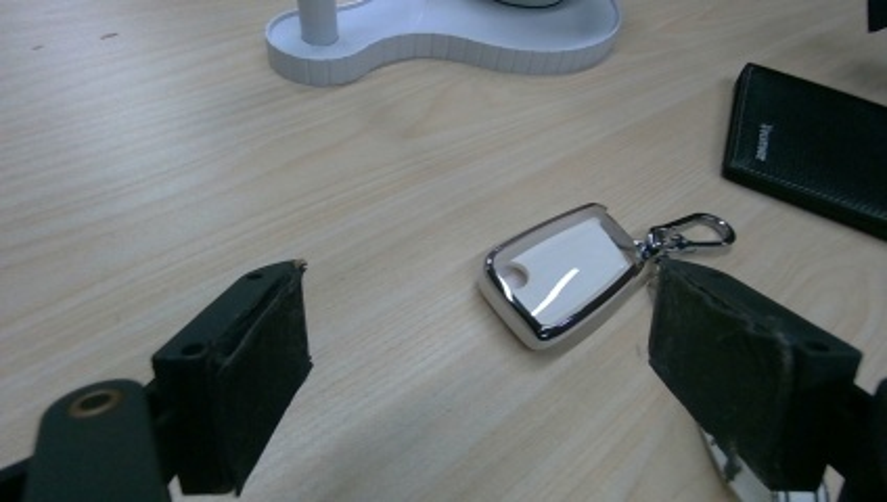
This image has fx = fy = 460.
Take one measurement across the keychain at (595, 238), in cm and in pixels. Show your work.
Actual size ≈ 4.3 cm
Opposite edges: (578, 207), (627, 297)
Apparent size = sqrt((627 - 578)^2 + (297 - 207)^2) = 102 px
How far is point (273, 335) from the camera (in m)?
0.081
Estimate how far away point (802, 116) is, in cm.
26.7
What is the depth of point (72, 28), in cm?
24.2
